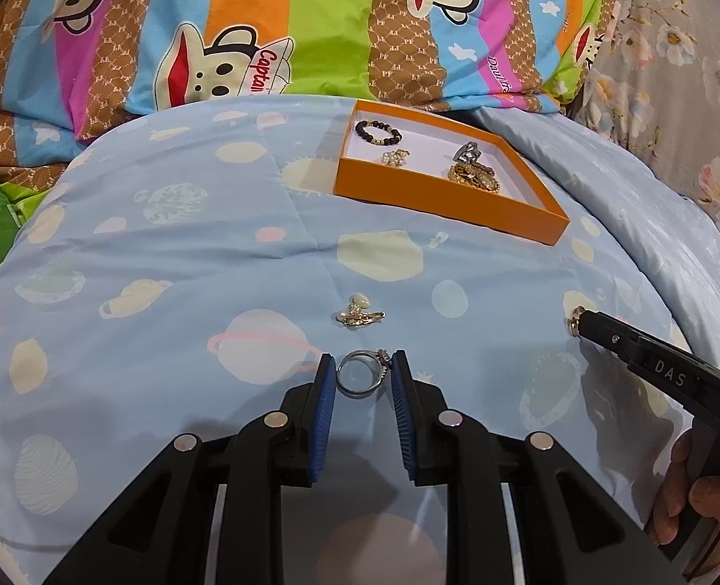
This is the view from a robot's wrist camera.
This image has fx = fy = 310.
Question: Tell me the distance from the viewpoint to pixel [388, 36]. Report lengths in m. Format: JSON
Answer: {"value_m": 0.406}

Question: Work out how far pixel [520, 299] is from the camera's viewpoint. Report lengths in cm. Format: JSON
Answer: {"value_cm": 18.5}

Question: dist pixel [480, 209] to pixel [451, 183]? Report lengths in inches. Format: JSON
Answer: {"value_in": 1.4}

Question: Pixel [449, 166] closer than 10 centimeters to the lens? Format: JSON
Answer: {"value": false}

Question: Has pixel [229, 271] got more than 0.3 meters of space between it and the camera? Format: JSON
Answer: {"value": false}

